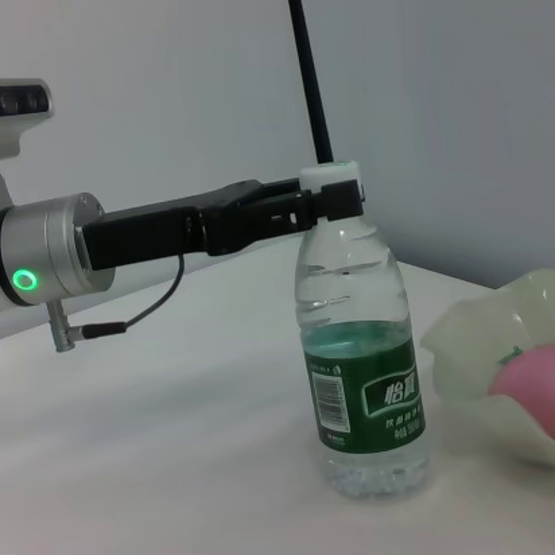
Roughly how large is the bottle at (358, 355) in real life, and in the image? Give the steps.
Physical size ≈ 14.8 cm
Opposite edges: (339, 220), (379, 496)
Apparent size = √((379 − 339)² + (496 − 220)²) = 279 px
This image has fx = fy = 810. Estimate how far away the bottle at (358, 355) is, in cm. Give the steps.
Depth = focal length × physical size / apparent size = 810 × 14.8 / 279 = 43.0 cm
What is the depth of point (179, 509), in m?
0.464
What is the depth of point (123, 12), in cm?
81.7
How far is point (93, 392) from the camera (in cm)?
64.1
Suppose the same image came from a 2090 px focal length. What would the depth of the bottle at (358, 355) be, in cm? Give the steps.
Depth = focal length × physical size / apparent size = 2090 × 14.8 / 279 = 110.9 cm
